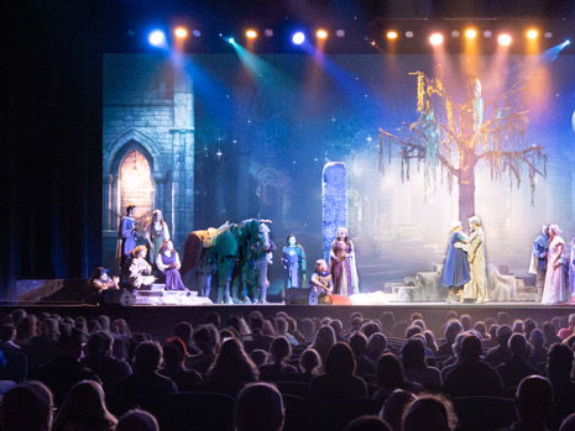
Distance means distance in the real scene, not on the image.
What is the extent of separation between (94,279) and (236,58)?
7760mm

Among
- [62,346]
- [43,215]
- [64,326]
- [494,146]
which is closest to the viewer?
[62,346]

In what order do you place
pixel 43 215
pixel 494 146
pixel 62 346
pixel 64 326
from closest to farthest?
pixel 62 346 → pixel 64 326 → pixel 43 215 → pixel 494 146

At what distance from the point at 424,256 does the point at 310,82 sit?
4155 millimetres

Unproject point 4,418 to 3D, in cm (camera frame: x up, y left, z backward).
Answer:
(-71, 97, -493)

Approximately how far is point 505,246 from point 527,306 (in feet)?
25.3

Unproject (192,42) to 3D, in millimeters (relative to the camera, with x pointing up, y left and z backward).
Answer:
(3199, 1723, -25459)

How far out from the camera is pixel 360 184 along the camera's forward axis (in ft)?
88.8

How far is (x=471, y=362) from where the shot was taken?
8.61m

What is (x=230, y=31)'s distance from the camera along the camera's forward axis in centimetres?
2439

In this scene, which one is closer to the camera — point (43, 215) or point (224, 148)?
point (43, 215)

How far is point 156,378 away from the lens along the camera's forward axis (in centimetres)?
811

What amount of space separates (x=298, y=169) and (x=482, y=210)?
147 inches

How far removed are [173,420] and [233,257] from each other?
1538 centimetres

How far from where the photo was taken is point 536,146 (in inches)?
1036

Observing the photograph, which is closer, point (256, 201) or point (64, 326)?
point (64, 326)

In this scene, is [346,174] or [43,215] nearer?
[43,215]

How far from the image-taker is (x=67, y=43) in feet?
66.8

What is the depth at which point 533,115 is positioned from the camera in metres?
26.5

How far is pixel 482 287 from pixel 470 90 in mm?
4967

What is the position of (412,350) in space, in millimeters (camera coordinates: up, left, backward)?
(-945, -877, -9497)

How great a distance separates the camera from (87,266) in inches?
818

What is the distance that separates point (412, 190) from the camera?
26.9m
